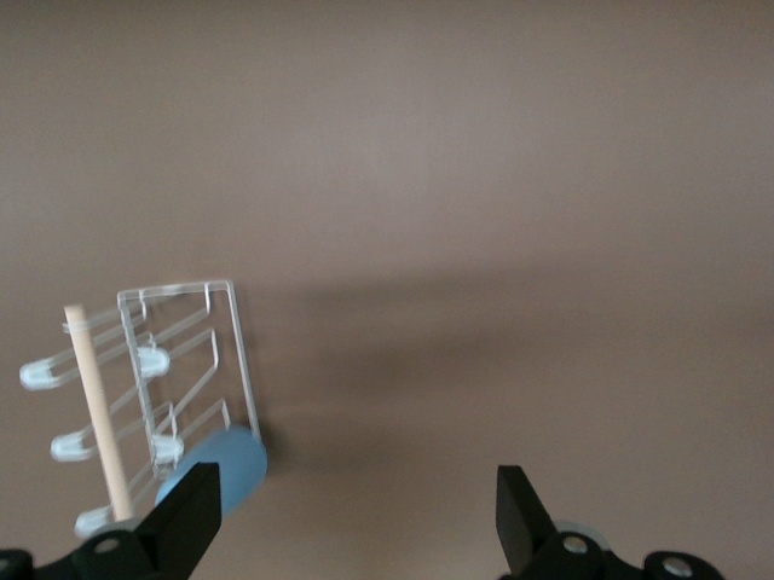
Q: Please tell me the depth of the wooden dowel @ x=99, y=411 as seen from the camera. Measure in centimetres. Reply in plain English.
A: The wooden dowel @ x=99, y=411 sits 37.9 cm from the camera.
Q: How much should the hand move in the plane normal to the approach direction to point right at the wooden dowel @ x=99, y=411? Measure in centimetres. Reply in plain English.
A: The sideways and vertical offset from the gripper's axis to the wooden dowel @ x=99, y=411 is 22.7 cm left and 5.1 cm down.
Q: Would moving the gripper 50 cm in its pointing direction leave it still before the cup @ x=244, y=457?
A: no
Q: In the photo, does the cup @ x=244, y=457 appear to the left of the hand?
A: yes
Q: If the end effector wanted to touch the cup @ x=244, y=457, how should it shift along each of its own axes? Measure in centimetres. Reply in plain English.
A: In gripper coordinates, the offset from the fingertips to the cup @ x=244, y=457 is 14.7 cm left, 14.1 cm down and 32.6 cm forward.
